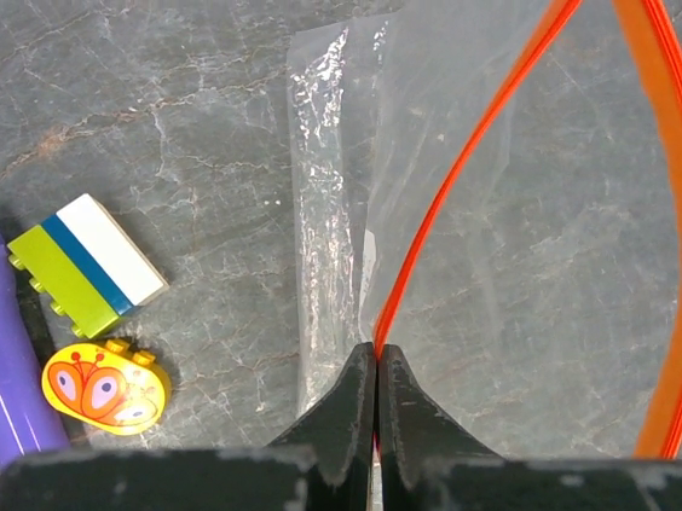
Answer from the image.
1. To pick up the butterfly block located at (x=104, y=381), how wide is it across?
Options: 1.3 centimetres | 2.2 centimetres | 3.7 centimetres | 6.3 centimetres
6.3 centimetres
